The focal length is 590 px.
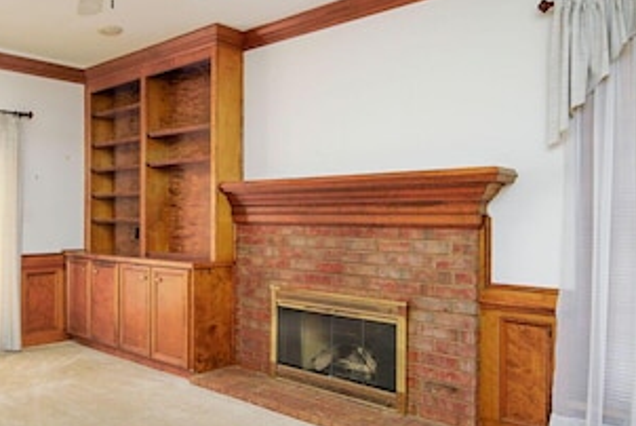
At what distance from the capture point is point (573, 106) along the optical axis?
3440mm

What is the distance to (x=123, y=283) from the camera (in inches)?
197

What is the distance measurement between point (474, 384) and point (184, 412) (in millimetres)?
1805

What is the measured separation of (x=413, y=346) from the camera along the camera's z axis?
3.86 meters

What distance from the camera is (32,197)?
531cm

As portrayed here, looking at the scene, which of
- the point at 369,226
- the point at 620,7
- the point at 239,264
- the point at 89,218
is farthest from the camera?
the point at 89,218

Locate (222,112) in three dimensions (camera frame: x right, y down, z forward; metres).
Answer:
(-0.80, -0.80, 4.71)

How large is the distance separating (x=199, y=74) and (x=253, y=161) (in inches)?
42.9

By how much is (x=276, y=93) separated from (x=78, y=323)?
115 inches

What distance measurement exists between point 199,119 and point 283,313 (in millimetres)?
1962

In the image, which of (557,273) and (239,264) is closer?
(557,273)

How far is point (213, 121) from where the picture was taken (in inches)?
184

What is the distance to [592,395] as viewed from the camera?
3290 mm

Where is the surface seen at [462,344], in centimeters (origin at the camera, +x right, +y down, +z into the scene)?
(82, 79, 371)

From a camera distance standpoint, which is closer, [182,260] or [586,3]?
[586,3]

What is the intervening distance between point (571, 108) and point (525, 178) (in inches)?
16.9

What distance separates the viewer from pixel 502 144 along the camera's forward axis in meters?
3.74

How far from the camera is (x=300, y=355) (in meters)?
4.43

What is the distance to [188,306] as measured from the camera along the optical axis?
449 centimetres

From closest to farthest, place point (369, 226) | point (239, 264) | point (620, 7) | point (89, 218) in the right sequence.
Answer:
point (620, 7) → point (369, 226) → point (239, 264) → point (89, 218)

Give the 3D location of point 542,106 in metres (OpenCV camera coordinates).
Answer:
(1.18, -0.58, 3.62)

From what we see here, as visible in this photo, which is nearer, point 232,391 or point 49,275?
point 232,391

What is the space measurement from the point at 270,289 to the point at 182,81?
2195 millimetres
